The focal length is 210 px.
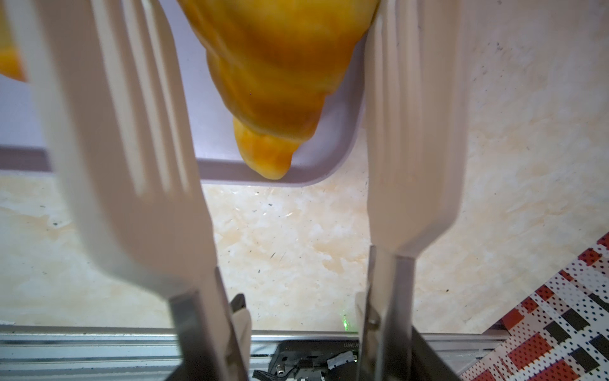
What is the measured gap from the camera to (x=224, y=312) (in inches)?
2.42

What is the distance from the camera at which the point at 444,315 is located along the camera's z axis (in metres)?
0.292

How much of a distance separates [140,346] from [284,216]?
0.205m

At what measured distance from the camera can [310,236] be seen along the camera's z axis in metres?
0.177

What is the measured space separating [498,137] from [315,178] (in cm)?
14.1

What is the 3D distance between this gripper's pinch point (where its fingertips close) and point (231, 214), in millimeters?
87

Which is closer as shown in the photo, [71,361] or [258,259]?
[258,259]

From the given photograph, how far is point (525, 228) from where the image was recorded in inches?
8.78

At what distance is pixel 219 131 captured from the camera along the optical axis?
0.399 feet

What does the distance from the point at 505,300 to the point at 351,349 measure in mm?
230

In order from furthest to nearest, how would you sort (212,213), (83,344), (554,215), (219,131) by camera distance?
(554,215)
(83,344)
(212,213)
(219,131)

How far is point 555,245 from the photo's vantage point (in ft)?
0.818

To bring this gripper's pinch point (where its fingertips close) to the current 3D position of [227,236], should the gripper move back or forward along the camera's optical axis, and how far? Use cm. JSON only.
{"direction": "forward", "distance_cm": 6.9}

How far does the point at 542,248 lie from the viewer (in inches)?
9.81

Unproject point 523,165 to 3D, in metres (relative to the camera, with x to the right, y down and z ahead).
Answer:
(0.178, -0.016, 0.177)

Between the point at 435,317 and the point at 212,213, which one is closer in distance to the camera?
the point at 212,213

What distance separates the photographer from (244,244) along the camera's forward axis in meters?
0.170

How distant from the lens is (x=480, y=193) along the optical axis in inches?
7.28

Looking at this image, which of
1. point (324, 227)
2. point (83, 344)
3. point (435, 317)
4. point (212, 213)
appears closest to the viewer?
point (212, 213)

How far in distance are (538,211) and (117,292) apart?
39.1 centimetres

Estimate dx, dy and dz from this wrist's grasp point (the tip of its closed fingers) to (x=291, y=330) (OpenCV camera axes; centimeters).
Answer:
(-1.9, 10.5, 15.2)

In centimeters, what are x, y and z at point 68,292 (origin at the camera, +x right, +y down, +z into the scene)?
(-18.8, 7.8, 16.6)

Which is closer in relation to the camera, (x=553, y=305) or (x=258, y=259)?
(x=258, y=259)

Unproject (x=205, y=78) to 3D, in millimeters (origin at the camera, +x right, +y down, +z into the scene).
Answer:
(-52, -51, 107)

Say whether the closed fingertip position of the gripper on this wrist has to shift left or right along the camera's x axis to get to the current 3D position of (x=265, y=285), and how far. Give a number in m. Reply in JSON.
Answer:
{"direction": "left", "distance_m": 0.040}

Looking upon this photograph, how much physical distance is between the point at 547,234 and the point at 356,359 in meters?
0.257

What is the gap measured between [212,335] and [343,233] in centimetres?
13.8
